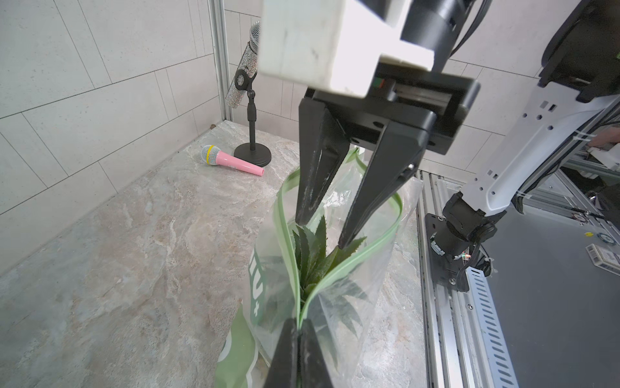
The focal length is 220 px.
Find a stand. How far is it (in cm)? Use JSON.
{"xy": [253, 152], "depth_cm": 66.2}
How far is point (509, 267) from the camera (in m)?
0.504
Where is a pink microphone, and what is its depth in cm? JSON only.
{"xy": [211, 155], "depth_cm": 59.2}
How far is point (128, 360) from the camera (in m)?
0.303
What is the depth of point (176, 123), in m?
0.632
